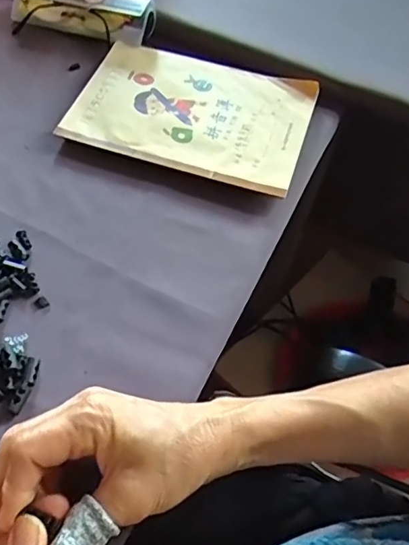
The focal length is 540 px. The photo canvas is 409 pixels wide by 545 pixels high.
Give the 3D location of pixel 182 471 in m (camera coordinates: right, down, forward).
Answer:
(-0.012, 0.101, 0.277)

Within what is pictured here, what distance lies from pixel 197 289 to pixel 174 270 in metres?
0.024

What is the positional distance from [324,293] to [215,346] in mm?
655

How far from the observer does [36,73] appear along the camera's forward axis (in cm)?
52.2

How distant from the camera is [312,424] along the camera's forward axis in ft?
1.017

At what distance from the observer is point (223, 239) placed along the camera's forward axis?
43.1 centimetres

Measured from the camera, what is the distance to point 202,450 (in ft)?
0.930

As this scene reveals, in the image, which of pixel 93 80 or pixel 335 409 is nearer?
pixel 335 409

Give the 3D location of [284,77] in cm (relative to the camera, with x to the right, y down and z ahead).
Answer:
(7.8, -19.0, 52.1)

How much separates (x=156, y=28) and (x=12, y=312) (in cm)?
35.3

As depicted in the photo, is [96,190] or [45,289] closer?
[45,289]

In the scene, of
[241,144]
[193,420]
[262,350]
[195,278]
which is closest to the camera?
[193,420]

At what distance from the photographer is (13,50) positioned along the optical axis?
545mm

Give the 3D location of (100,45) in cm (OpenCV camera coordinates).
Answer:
(-10.9, -23.7, 54.5)

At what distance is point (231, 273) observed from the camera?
416mm

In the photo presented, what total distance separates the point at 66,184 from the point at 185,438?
0.837 ft

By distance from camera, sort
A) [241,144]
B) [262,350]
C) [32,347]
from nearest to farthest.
[32,347]
[241,144]
[262,350]

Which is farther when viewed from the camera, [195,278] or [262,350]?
[262,350]

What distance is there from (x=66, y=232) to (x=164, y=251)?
0.260 ft

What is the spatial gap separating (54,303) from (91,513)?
0.537 feet

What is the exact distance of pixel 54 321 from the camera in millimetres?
378

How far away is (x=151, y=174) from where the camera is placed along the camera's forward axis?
45.6 centimetres

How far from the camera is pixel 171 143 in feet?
1.532
